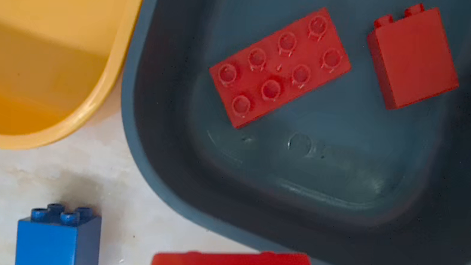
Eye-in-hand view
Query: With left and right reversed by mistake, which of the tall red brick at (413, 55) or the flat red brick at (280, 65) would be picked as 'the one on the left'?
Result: The tall red brick.
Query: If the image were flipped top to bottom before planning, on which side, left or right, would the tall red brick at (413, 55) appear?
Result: Right.
